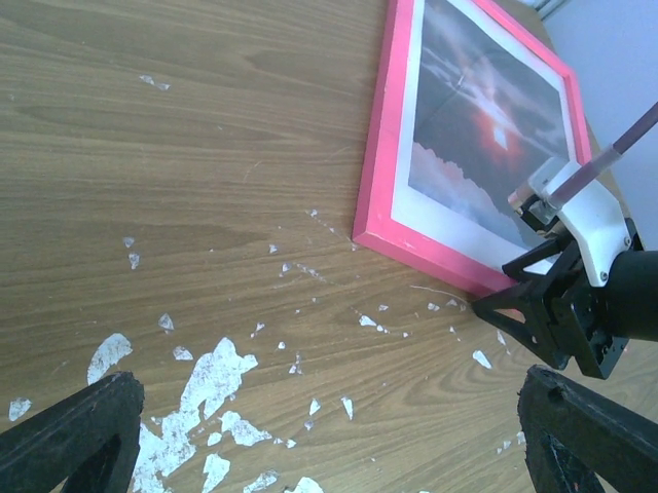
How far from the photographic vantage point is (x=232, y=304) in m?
0.240

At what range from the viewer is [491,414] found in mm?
316

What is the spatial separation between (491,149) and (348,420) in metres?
0.324

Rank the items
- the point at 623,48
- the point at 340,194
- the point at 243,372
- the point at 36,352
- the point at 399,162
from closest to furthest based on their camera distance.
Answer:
the point at 36,352 < the point at 243,372 < the point at 340,194 < the point at 399,162 < the point at 623,48

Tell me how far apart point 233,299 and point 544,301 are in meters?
0.197

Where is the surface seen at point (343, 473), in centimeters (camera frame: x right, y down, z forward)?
(1.0, 13.4, 24.0)

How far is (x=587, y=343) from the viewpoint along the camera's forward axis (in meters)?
0.246

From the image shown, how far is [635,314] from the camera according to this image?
23.3 cm

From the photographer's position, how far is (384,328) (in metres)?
0.291

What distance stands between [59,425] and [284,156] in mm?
249

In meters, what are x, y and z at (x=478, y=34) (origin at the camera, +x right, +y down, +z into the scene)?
(0.192, -0.275, 0.508)

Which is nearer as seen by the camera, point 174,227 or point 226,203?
point 174,227

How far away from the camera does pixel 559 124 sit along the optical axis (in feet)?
1.781

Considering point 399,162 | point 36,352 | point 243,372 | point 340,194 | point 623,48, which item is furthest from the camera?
point 623,48

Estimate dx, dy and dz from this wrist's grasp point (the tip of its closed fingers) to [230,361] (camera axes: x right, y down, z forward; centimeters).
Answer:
(-5.6, 2.8, 13.3)

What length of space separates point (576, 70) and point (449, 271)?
1.896 feet

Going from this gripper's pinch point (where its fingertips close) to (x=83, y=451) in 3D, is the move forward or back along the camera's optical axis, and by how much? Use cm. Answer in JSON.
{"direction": "back", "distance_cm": 2.3}

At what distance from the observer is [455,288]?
34.2cm

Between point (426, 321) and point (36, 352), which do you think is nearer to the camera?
point (36, 352)

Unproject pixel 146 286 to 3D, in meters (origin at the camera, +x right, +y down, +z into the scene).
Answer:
(-0.099, 0.019, 0.219)

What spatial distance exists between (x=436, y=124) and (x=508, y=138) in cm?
12.0

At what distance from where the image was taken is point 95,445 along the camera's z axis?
76 mm

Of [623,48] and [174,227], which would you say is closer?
[174,227]

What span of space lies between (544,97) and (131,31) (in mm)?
518

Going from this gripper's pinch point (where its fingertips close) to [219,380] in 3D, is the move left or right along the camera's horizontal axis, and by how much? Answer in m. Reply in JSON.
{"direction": "left", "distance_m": 0.060}

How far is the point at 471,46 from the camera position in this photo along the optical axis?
0.486 m

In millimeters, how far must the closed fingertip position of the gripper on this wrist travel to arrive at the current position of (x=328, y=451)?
168
